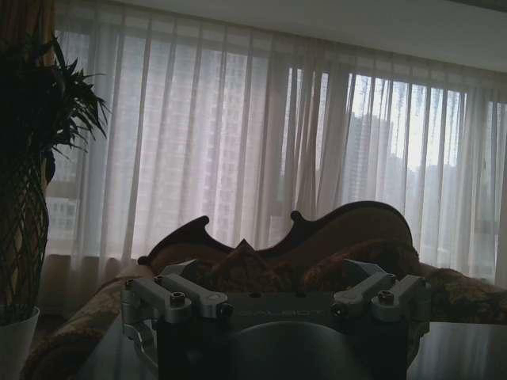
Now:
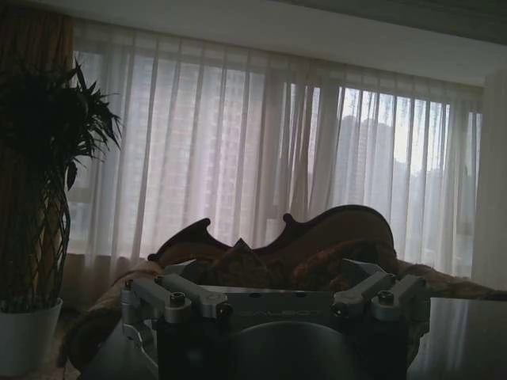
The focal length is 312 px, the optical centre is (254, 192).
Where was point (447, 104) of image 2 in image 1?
[466, 93]
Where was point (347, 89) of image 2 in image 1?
[358, 75]
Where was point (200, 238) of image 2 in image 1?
[199, 238]
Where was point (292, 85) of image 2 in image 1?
[298, 70]
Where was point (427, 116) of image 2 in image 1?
[444, 105]
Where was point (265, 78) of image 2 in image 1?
[269, 63]
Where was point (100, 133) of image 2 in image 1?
[84, 120]
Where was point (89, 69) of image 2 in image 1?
[74, 51]
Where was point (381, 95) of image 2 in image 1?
[395, 82]
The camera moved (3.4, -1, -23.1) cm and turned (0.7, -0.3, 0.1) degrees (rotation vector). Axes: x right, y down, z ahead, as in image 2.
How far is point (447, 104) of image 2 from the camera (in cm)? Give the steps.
Match in image 1: (466, 93)
Lens distortion: small
Corrected for the turn = (466, 93) rotated by (-0.7, 0.3, -0.1) degrees = (467, 96)
Shift in x = 467 - 447 = 20 px
Pixels from centre = 467 - 254 = 213 px
Depth = (focal length * move right - pixels from centre * move ahead) / shift = (312 * 3.4 - 213 * (-23.1)) / 20 = (1060.8 - (-4920.3)) / 20 = 5981.1 / 20 = 299.1 cm
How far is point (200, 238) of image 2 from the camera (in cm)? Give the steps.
Match in image 1: (199, 238)
Lens distortion: small
Corrected for the turn = (199, 238) rotated by (-0.7, 0.3, -0.1) degrees = (201, 242)
Shift in y = 242 - 238 = 4 px, too small to triangulate
Depth by eye: about 199.0 cm
